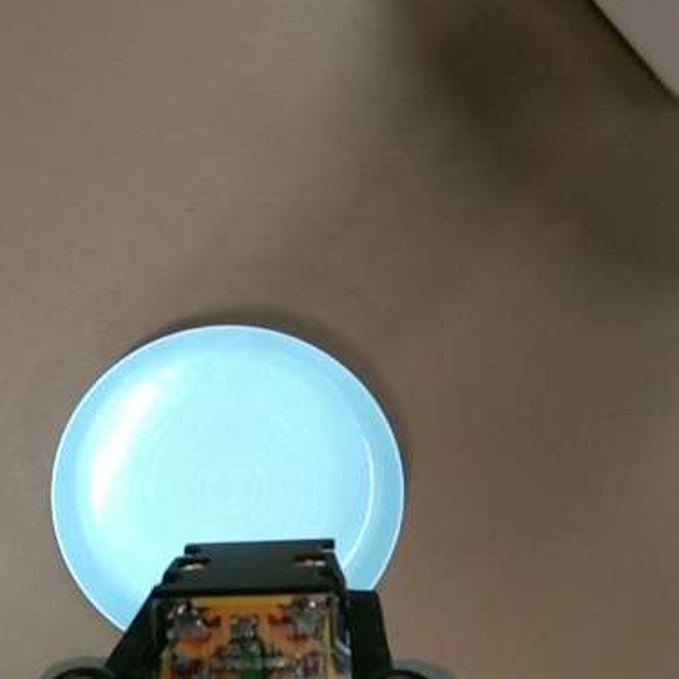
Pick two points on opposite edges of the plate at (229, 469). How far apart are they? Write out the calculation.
Real span: about 18.2 cm
Edge pixels: (52, 495), (395, 440)
Apparent span = sqrt((395 - 52)^2 + (495 - 440)^2) = 347 px
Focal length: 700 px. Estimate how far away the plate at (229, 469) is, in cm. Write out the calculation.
Depth = focal length * real span / apparent span = 700 * 18.2 / 347 = 36.7 cm
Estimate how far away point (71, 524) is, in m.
0.368
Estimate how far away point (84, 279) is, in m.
0.363
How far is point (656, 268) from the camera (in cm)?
39.0
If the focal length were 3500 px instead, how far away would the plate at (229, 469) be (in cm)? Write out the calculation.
Depth = focal length * real span / apparent span = 3500 * 18.2 / 347 = 183.6 cm
